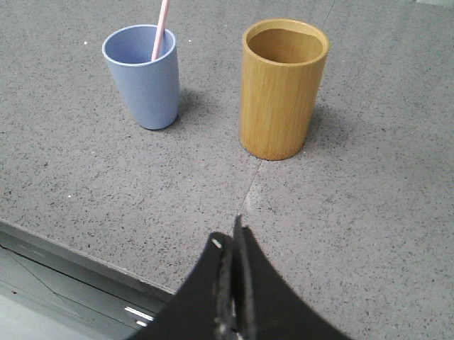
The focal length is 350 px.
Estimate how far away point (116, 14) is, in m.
0.634
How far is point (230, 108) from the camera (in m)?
0.466
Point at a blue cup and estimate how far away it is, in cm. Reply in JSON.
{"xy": [147, 84], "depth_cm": 37.2}
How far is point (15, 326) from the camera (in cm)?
108.2
